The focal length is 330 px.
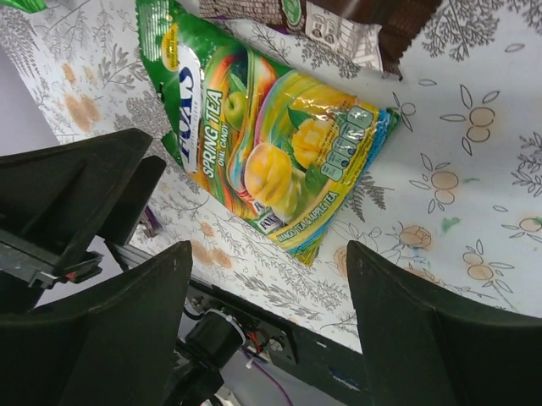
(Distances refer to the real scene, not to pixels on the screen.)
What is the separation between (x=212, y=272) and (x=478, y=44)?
0.353 metres

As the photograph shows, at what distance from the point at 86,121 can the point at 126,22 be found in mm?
181

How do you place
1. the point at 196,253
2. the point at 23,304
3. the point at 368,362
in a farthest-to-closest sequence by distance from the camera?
the point at 196,253 → the point at 23,304 → the point at 368,362

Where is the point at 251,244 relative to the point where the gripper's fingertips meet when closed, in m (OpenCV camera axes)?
(-0.018, 0.017, 0.169)

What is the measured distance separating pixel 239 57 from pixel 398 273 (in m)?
0.139

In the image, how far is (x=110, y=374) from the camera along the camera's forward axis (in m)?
0.075

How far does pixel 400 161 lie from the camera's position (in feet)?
0.587

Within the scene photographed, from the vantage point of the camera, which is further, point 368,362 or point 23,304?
point 23,304

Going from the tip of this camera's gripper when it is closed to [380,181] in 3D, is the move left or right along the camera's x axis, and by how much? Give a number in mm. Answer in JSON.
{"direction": "right", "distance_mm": 65}

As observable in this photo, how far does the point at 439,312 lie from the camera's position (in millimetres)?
71

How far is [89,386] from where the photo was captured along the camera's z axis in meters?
0.068

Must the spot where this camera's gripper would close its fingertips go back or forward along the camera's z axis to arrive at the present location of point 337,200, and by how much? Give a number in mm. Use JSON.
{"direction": "forward", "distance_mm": 44}

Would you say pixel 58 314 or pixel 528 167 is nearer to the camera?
pixel 58 314

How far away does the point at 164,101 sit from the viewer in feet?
0.765

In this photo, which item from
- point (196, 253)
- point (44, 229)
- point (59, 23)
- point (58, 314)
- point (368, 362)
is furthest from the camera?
point (196, 253)

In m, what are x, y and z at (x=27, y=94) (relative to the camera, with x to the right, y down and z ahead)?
(-0.350, -0.162, 0.473)

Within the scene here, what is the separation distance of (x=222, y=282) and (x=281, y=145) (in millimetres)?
264

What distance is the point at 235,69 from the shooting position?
0.596 ft

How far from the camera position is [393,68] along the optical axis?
0.487ft

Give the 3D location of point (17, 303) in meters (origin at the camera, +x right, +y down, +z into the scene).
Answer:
(-0.148, 0.056, 0.192)

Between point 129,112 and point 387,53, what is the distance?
25.7cm

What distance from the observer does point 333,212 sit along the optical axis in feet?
0.660

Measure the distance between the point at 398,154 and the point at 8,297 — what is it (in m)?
0.232

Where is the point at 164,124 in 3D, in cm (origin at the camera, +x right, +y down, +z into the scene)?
(-9.5, -7.3, 29.4)

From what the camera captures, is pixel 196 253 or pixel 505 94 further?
pixel 196 253

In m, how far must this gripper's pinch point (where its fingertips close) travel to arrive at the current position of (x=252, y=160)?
0.077

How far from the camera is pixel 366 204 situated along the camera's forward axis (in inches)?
8.23
